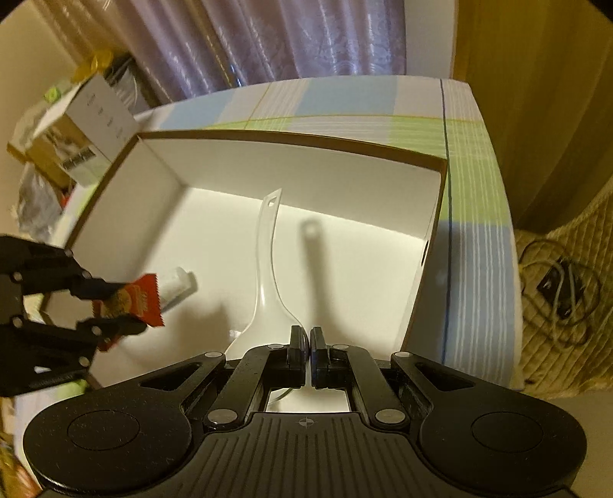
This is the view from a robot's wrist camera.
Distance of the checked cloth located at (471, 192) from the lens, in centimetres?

28.1 centimetres

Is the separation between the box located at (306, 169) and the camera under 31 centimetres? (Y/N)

Y

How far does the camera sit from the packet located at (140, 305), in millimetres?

196 millimetres

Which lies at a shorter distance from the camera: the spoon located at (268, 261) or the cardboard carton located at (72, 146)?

The spoon

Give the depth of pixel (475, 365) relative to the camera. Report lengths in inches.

8.6 inches

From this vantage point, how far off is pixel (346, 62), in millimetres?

1112 millimetres

